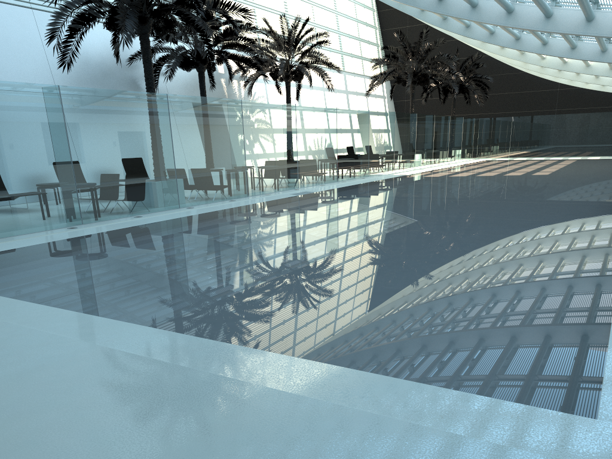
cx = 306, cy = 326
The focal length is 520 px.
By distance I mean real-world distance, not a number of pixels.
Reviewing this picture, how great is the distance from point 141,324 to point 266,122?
492 inches

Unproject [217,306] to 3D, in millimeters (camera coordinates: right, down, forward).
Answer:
(-876, -195, 5181)

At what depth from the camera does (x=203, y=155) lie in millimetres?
13544

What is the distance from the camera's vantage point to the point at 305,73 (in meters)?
22.4

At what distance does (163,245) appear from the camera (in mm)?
8526

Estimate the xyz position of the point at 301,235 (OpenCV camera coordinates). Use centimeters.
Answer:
(-8, -158, 903)

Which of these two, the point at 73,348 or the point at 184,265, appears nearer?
the point at 73,348

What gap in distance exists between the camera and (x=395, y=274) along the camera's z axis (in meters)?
6.21

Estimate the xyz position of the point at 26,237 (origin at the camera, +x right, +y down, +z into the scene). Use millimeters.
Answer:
(-5078, -1616, 9471)

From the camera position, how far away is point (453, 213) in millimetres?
11063

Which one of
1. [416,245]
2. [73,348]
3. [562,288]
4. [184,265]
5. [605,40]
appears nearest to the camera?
[73,348]

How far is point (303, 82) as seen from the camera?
2930 centimetres

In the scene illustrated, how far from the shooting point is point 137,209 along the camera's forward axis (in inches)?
471

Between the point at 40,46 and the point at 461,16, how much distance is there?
12.8 metres

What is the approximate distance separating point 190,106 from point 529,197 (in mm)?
8855

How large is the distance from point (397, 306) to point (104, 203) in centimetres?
845

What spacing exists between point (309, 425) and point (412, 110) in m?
28.8

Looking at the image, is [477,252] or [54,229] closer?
[477,252]

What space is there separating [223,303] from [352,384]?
229cm

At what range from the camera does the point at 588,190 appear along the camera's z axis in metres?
14.4

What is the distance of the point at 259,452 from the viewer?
2.64 m

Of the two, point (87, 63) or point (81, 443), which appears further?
point (87, 63)

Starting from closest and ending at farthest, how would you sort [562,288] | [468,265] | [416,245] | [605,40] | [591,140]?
1. [562,288]
2. [468,265]
3. [416,245]
4. [605,40]
5. [591,140]
